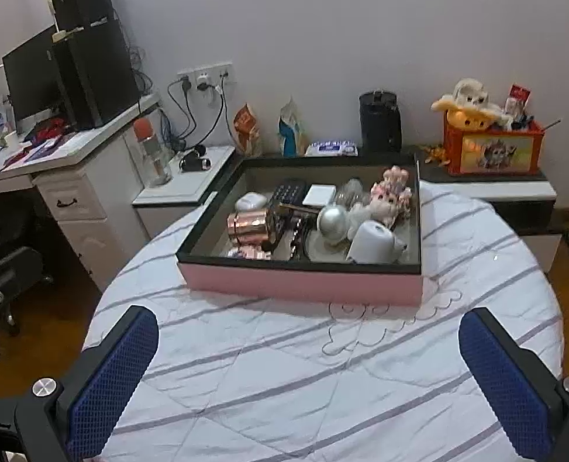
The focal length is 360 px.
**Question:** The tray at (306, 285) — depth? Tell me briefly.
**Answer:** About 38 centimeters.

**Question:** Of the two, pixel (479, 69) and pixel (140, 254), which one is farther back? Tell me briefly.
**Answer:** Pixel (479, 69).

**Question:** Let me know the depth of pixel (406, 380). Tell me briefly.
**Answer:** Maybe 29 centimeters.

